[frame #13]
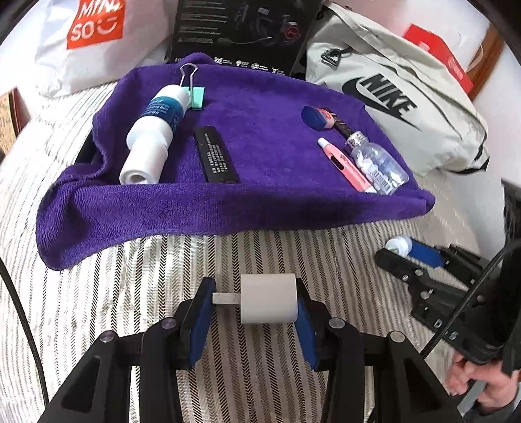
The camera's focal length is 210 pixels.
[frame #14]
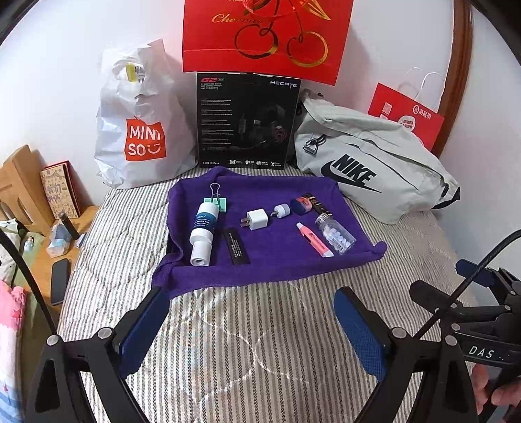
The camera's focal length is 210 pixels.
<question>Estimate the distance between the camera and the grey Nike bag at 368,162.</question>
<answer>~39.6 centimeters</answer>
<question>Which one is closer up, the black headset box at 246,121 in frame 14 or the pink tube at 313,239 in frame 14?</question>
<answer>The pink tube</answer>
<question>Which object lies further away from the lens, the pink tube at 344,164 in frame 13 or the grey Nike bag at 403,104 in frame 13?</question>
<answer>The grey Nike bag</answer>
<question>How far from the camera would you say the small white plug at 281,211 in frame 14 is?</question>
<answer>~38.3 centimeters</answer>
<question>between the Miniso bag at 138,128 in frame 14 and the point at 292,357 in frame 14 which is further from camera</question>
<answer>The Miniso bag at 138,128 in frame 14</answer>
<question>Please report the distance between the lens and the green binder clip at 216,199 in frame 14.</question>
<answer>~38.6 centimeters</answer>
